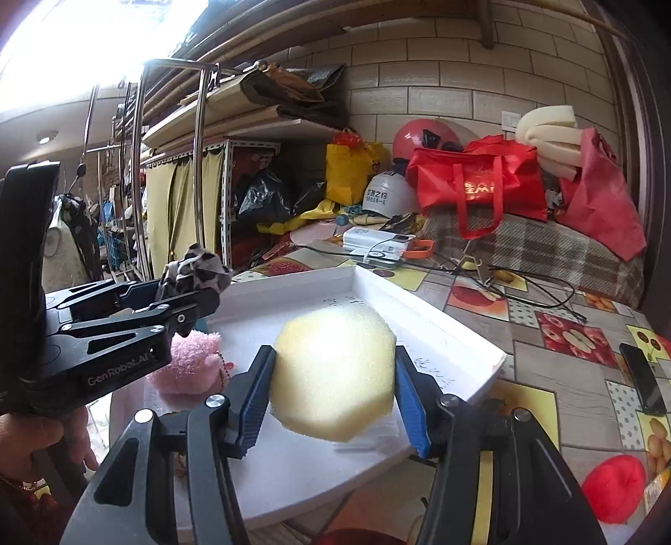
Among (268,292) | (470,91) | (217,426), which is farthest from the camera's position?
(470,91)

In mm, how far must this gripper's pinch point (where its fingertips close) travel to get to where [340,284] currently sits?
239

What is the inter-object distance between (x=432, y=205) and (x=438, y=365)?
0.523 metres

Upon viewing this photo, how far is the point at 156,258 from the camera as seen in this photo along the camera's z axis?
140.6 cm

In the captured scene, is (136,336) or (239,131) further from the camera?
(239,131)

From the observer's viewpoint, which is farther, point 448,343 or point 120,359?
point 448,343

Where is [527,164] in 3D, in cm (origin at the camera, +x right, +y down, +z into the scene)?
(49.7, -30.6, 46.6)

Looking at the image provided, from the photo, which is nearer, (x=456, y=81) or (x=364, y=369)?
(x=364, y=369)

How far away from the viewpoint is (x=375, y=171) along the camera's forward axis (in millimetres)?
857

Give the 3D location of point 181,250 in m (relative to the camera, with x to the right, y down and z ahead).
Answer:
(-0.809, -0.183, 1.215)

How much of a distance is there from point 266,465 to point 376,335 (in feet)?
0.376

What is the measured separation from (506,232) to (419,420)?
66.5 cm

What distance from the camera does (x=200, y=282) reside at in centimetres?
16.2

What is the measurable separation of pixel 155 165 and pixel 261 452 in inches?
69.05

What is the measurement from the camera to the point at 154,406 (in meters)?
0.158

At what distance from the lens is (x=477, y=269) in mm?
459

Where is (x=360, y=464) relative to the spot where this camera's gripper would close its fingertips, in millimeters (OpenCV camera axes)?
(17, 81, 9)

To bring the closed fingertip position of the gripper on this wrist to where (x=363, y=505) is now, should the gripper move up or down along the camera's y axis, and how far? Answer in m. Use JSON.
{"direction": "down", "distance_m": 0.098}

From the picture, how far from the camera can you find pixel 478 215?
0.567 meters

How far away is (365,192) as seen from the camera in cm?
85.8

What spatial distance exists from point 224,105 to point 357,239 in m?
0.614

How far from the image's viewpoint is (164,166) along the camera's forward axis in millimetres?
1147

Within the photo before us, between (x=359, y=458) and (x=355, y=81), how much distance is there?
1.289 meters

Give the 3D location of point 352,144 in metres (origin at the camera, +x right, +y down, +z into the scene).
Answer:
(0.069, -0.470, 0.781)

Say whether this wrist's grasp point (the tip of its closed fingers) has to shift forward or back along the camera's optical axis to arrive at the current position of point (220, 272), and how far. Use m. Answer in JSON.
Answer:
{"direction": "forward", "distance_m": 0.043}

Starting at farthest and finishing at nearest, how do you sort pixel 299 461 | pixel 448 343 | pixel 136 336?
pixel 448 343 → pixel 299 461 → pixel 136 336

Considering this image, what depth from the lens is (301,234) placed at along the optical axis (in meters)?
0.936
